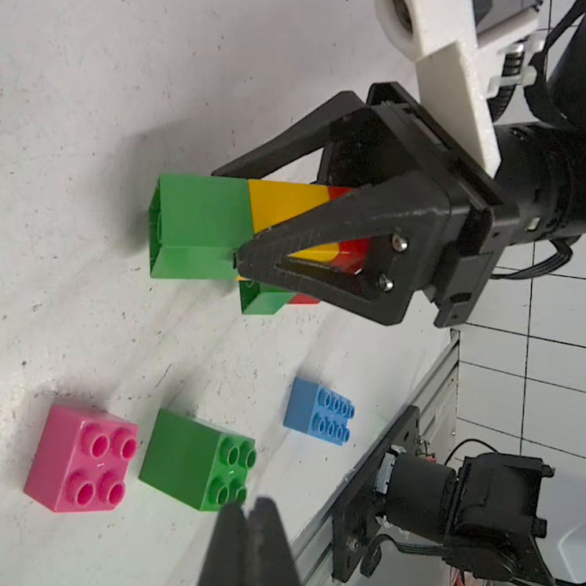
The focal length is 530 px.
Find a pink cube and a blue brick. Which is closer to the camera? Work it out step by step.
Pink cube: pixel (87, 447), depth ≈ 19.5 cm
Blue brick: pixel (318, 411), depth ≈ 36.2 cm
Compare the depths: 19.5 < 36.2
Closer to the camera: pink cube
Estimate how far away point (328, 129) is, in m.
0.244
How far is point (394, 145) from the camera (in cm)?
22.9
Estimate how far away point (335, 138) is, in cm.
24.8
